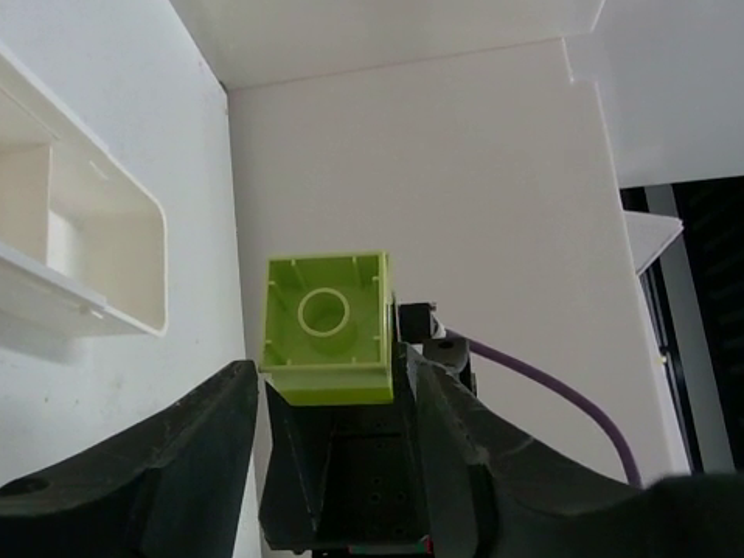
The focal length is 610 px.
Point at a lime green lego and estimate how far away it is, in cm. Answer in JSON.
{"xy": [328, 333], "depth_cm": 15.8}
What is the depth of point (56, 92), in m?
0.421
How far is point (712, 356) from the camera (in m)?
3.462
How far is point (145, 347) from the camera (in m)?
0.509
